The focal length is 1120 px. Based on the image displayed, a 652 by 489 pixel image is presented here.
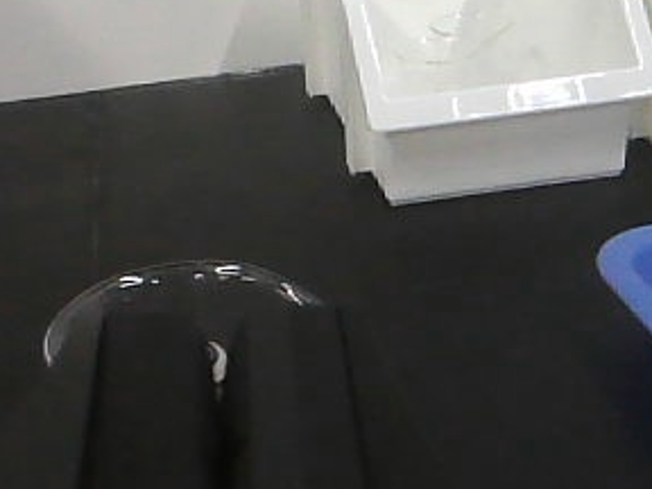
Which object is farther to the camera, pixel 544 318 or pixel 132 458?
pixel 544 318

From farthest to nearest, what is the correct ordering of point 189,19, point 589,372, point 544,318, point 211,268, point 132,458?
point 189,19
point 211,268
point 544,318
point 589,372
point 132,458

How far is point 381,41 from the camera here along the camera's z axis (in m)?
0.590

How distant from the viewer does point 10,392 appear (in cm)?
47.3

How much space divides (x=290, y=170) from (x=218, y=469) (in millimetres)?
565

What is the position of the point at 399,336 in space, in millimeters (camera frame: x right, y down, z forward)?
(31, 39, 497)

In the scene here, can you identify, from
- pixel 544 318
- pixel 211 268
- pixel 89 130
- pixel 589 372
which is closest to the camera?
pixel 589 372

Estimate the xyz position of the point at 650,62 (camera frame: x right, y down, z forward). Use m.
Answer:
(0.163, -0.093, 0.580)

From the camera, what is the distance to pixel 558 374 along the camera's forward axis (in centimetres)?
46.5

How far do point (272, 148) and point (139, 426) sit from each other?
0.599m

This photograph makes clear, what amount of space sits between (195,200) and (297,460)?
1.783 ft

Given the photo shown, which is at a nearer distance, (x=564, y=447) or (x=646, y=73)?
(x=564, y=447)

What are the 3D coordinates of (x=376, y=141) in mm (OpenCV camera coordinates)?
(27, -54, 593)

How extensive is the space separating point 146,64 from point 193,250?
0.283 meters

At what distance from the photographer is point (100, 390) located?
0.098m

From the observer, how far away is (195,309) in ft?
1.626

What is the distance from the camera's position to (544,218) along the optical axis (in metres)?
0.585

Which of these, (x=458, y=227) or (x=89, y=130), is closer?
(x=458, y=227)

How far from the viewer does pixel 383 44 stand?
588 mm

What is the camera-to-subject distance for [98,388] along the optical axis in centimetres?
9.8

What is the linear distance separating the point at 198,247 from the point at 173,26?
0.938 ft

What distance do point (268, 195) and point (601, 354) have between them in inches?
8.62

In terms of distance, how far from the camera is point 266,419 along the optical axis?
95 millimetres
